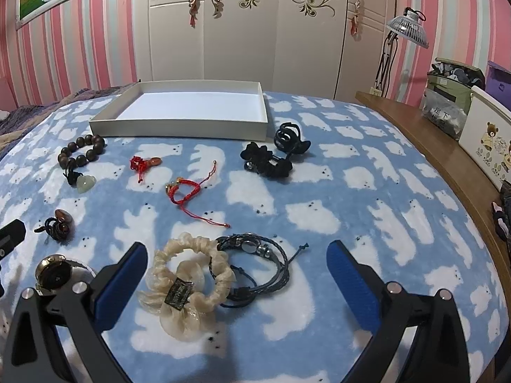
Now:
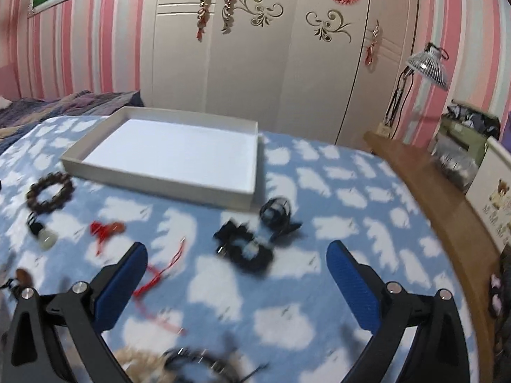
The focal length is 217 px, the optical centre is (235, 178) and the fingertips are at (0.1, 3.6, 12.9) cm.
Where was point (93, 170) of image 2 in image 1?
[125, 125]
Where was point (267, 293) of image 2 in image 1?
[292, 193]
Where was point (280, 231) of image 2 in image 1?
[294, 149]
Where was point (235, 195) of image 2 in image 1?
[252, 126]
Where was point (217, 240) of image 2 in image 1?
[244, 158]
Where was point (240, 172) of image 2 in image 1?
[252, 112]
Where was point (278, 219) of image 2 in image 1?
[291, 139]
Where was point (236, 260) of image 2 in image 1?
[262, 172]
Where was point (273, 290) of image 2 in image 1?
[296, 191]
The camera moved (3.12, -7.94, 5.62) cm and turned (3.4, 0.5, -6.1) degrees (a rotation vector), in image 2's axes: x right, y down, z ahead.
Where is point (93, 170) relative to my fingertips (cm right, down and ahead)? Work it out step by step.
In image 1: (125, 125)
Lens distortion: too large to triangulate
Depth ≈ 27.9 cm
Right of the camera ≈ -21.7 cm
Down from the camera ≈ -1.3 cm
From the fingertips = (right, down, depth) − fingertips = (-21.7, -1.3, 27.9) − (0.1, 3.6, 12.9) = (-21.8, -4.9, 15.0) cm
Between the fingers? no
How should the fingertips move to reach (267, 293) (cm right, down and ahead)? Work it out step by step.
In image 1: (292, 193)
Lens distortion: too large to triangulate
Depth ≈ 20.0 cm
Right of the camera ≈ 3.3 cm
Down from the camera ≈ 11.9 cm
From the fingertips = (right, down, depth) − fingertips = (3.3, 11.9, 20.0) − (0.1, 3.6, 12.9) = (3.2, 8.3, 7.1) cm
Between the fingers? no
